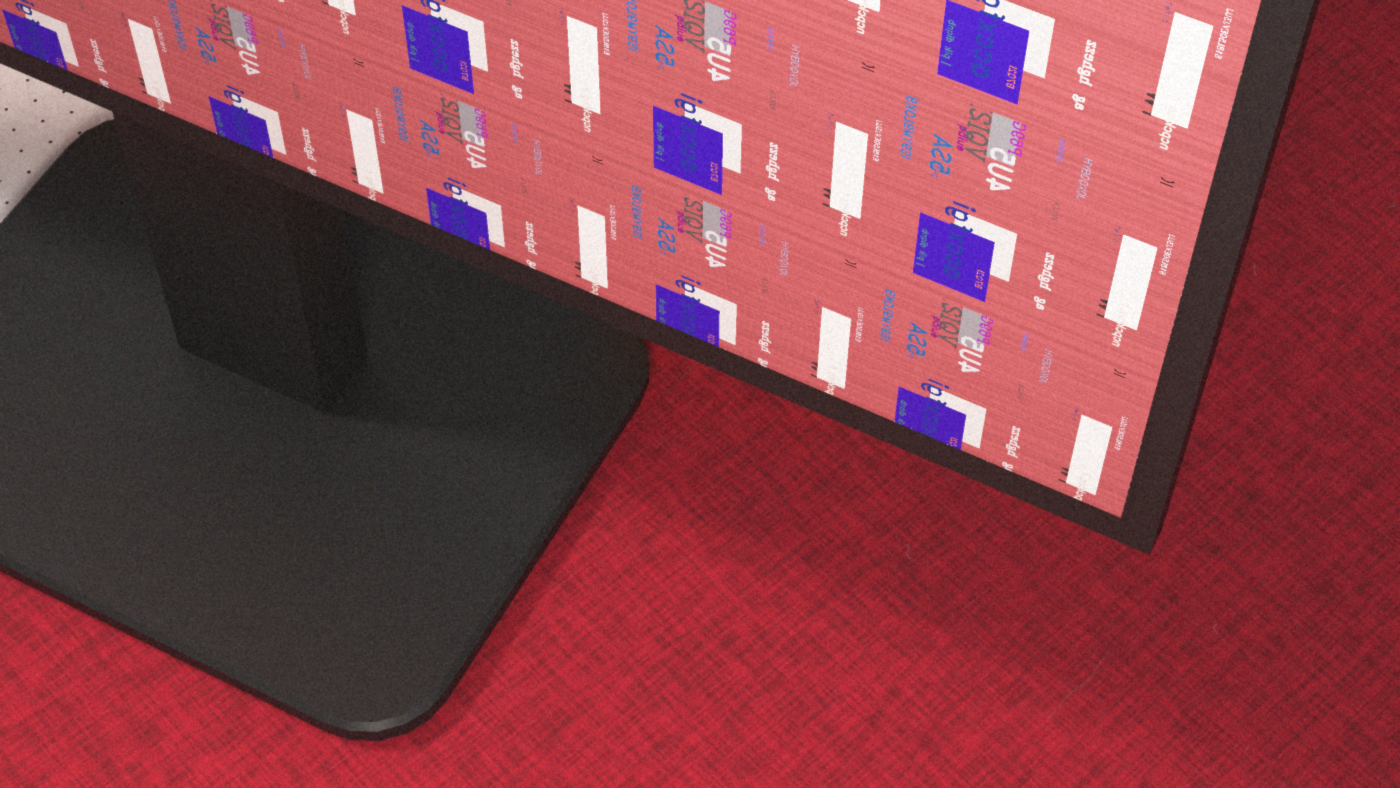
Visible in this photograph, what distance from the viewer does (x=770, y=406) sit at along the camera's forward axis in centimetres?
79.3

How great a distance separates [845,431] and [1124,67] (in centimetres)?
32.0

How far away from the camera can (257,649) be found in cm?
73.0

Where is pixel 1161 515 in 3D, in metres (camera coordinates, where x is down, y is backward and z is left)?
(0.029, -0.586, -0.109)

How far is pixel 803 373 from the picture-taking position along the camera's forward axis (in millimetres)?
613

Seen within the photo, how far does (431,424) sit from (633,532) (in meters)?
0.072

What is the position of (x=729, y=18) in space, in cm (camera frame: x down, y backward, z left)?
(-7.9, -52.4, -0.6)

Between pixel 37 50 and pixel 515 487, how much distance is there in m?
0.195

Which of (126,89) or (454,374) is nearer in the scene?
(126,89)

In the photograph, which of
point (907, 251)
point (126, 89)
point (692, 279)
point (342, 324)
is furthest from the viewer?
point (342, 324)

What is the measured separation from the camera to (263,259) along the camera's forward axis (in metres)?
0.722

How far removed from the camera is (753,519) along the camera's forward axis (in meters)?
0.769

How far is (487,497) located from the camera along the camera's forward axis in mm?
761

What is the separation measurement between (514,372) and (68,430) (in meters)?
0.140

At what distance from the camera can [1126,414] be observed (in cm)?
56.2

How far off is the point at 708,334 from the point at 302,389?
198 millimetres

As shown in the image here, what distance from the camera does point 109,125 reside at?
2.774 feet

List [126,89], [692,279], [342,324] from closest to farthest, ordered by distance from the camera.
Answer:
[692,279], [126,89], [342,324]

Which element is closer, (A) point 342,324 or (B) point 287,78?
(B) point 287,78

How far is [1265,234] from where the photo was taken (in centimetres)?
83.4

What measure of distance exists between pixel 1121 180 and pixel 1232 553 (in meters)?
0.286

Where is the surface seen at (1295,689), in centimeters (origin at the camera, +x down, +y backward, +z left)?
(8.7, -73.6, -17.6)
